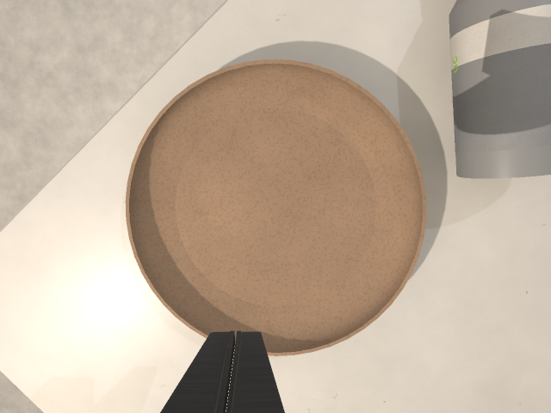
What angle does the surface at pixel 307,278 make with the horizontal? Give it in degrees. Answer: 0°.
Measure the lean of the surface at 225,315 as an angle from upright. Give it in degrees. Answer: 61°.
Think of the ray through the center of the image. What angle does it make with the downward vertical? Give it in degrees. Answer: 10°.
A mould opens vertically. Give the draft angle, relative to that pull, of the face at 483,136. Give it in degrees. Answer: 33°.
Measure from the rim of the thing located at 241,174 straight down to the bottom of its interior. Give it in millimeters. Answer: 22 millimeters.
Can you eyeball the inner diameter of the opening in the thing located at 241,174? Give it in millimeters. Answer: 192 millimeters.
